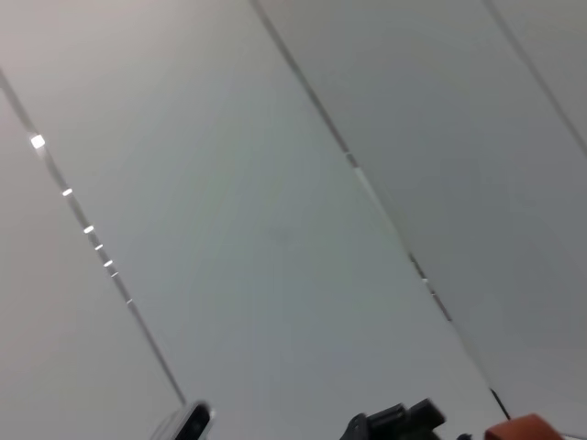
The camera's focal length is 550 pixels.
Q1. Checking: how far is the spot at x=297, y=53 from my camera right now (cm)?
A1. Roughly 91.7 centimeters.

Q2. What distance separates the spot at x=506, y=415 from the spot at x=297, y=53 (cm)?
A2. That's roughly 66.7 centimeters.

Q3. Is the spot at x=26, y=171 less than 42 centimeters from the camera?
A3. No.

